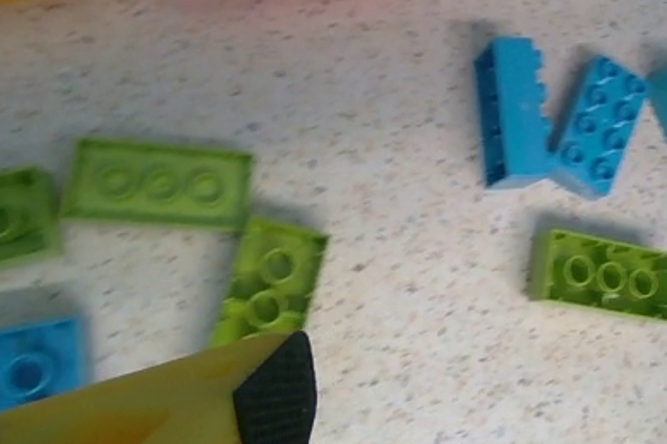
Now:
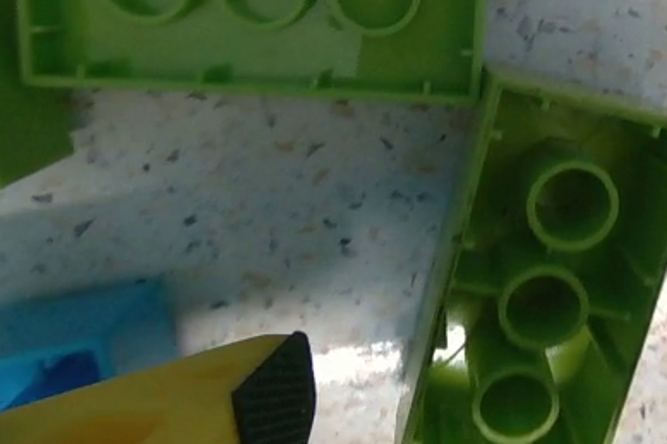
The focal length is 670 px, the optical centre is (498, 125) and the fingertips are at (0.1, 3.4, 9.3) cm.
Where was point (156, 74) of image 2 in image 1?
[111, 218]
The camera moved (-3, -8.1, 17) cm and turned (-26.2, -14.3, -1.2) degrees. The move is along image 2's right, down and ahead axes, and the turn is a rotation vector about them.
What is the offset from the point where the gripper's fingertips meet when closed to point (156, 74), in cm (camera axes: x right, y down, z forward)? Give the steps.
Same point in image 1: (111, 218)
Lens distortion: small
With the camera's turn undone = (111, 218) rotated by (26.2, 14.3, 1.2) degrees = (302, -98)
Disparity in y = -98 - 74 = -172 px
Pixels from centre = -98 - 125 = -223 px
Depth = (focal length · move down - pixels from centre · move ahead) / disparity = (670 · (-8.1) - (-223) · 17) / (-172) = (-5427 - (-3791)) / (-172) = -1636 / (-172) = 9.5 cm
Right of the camera = (x - centre x) · depth / focal length = (156 - 498) · 9.5 / 670 = -4.8 cm
Down from the camera = (y - centre y) · depth / focal length = (74 - 125) · 9.5 / 670 = -0.7 cm
Offset = (right, down, depth) - fingertips = (-4.8, -0.7, 9.5) - (0.1, 3.4, 9.3) = (-4.9, -4.1, 0.2) cm
Would the fingertips close on that exact spot? no
